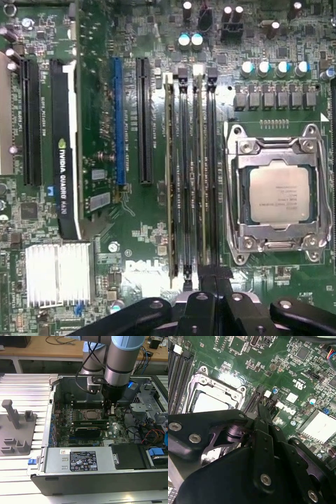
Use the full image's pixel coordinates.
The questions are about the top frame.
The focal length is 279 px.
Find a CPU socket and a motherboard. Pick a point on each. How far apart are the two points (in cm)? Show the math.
CPU socket: at (278, 193), depth ≈ 19.9 cm
Motherboard: at (149, 232), depth ≈ 20.4 cm
Difference in the image plane ≈ 9.8 cm
Depth difference = 20.4 − 19.9 = 0.5 cm
Total distance = √(difference in the image plane² + depth difference²) = √(9.8² + 0.5²) = 9.8 cm
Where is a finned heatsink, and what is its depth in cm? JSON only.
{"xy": [58, 275], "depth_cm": 19.2}
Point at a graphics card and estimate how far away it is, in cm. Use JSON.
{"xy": [66, 155], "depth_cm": 13.3}
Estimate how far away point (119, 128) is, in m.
0.20
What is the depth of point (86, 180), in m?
0.14
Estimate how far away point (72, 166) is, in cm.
13.3
